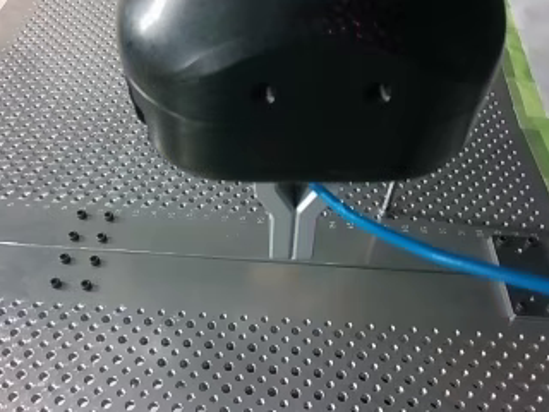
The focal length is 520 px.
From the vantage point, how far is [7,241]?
1.771 ft

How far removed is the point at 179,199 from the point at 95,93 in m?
0.238

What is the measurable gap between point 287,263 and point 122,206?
19.8 cm

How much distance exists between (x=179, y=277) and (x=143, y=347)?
0.082 meters

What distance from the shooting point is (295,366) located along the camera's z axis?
1.523 feet

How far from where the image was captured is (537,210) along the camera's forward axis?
0.609 metres

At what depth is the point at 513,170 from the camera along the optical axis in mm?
650

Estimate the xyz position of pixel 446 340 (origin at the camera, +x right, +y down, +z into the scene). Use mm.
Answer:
(160, 126, 491)

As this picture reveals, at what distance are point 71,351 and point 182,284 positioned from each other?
0.119 metres

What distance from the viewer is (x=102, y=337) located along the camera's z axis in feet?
1.563

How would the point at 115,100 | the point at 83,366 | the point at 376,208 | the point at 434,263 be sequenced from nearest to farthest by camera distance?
the point at 83,366 < the point at 434,263 < the point at 376,208 < the point at 115,100

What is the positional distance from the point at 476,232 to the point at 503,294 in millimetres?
80

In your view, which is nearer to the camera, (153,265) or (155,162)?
(153,265)

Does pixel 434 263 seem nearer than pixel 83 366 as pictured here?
No

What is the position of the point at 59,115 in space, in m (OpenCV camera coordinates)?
(-0.284, -0.119, 0.682)

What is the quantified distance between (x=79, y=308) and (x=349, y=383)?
0.861 ft

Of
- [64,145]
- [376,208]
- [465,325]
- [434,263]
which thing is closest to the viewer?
[465,325]

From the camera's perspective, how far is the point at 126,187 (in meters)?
0.602

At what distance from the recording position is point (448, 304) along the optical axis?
1.697 feet

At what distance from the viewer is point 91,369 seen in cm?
45.1

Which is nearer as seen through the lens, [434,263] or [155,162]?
[434,263]

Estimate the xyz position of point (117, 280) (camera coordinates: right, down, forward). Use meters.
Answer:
(-0.157, 0.075, 0.515)

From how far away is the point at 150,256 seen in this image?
1.759 feet
